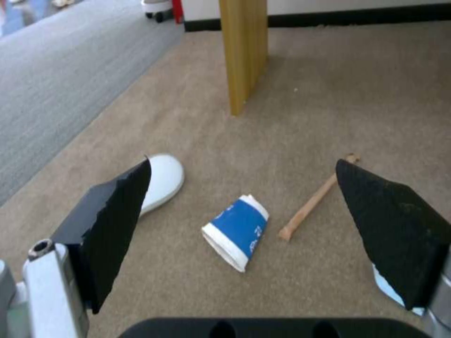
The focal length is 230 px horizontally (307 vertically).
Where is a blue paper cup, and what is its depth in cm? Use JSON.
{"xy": [237, 230], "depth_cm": 44.4}
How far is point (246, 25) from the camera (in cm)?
70.6
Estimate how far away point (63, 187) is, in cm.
65.8
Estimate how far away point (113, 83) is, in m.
1.08
